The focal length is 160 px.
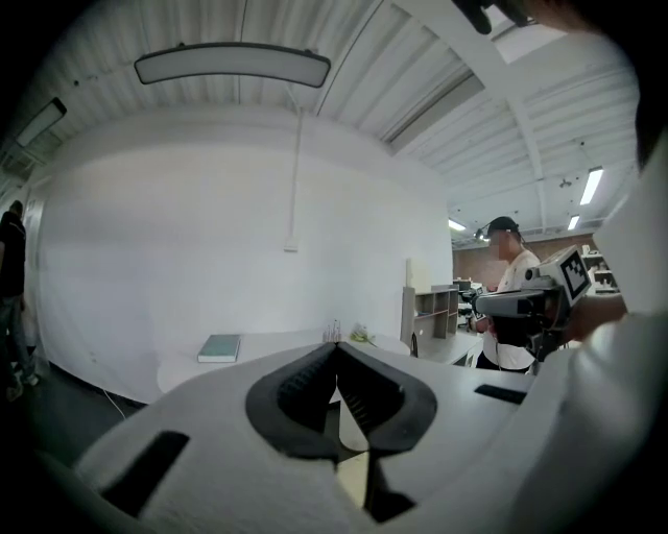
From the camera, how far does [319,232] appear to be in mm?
1141

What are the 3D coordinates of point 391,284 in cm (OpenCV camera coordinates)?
(51.5, 16.7, 136.8)

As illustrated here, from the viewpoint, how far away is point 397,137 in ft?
4.876

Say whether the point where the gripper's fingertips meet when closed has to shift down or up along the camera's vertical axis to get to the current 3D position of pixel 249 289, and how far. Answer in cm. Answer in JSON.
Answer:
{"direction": "down", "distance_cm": 9.9}

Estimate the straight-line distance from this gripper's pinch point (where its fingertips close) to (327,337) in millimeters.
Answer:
832

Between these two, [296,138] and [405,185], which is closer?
[296,138]

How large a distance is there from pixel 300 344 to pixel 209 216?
1002 millimetres

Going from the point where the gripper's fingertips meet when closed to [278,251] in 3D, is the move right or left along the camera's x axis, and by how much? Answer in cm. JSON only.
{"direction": "left", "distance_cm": 38.8}

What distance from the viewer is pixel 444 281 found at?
1728 mm

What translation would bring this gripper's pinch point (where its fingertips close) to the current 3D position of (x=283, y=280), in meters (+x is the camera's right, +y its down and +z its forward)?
(-0.351, 0.042, 0.908)

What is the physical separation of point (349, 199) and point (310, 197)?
1.093 feet

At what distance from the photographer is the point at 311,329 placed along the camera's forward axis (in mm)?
1065

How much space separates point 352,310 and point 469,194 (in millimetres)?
3278

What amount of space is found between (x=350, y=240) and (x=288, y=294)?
24.51 inches

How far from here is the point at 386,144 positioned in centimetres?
154.4

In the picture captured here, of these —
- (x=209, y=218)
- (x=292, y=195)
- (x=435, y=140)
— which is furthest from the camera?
(x=435, y=140)

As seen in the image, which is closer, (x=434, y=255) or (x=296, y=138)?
(x=296, y=138)

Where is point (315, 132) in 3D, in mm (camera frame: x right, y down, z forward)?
(-175, -1223, 1189)

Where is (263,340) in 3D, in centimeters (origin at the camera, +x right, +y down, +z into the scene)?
(-42.1, 44.4, 83.5)

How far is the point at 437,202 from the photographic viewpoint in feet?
5.989

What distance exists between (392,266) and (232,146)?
1.683 metres

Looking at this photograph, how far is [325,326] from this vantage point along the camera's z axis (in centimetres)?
110.3

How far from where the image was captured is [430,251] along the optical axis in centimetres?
163.9

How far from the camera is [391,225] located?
4.664 ft

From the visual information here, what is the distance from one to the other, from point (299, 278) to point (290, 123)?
1381mm

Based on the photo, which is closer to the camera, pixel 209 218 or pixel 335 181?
pixel 209 218

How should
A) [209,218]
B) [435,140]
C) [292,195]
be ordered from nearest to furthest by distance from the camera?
[209,218] → [292,195] → [435,140]
